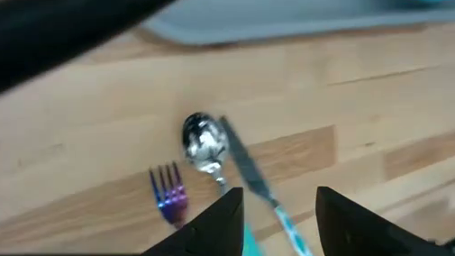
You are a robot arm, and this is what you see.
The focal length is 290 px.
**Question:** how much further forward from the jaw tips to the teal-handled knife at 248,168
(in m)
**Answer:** about 0.208 meters

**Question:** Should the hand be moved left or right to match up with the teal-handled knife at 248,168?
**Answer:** left

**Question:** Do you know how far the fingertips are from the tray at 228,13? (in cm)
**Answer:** about 21.0 centimeters

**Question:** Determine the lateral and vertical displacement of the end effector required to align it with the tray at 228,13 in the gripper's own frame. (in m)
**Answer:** 0.037 meters left, 0.081 meters up

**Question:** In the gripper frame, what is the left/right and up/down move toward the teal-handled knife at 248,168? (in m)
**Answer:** 0.021 meters left, 0.078 meters down

